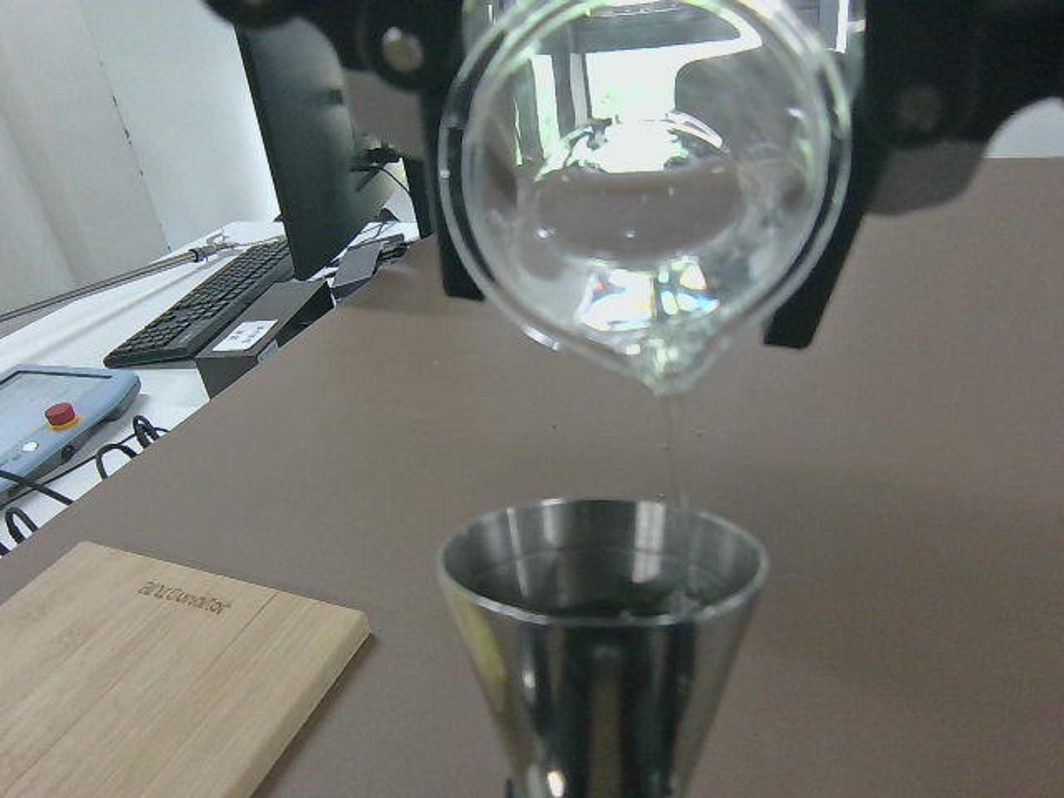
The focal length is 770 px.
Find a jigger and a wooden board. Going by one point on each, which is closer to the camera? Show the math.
Jigger: pixel (571, 581), depth ~ 12.8 cm
Wooden board: pixel (157, 677), depth ~ 42.2 cm
Comparison: 12.8 < 42.2
Closer: jigger
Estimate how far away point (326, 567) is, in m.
0.510
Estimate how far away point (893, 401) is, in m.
0.599
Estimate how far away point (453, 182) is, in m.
0.107
